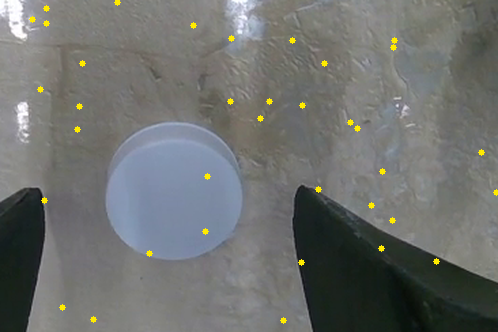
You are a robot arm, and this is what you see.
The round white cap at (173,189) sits 15 cm from the camera.
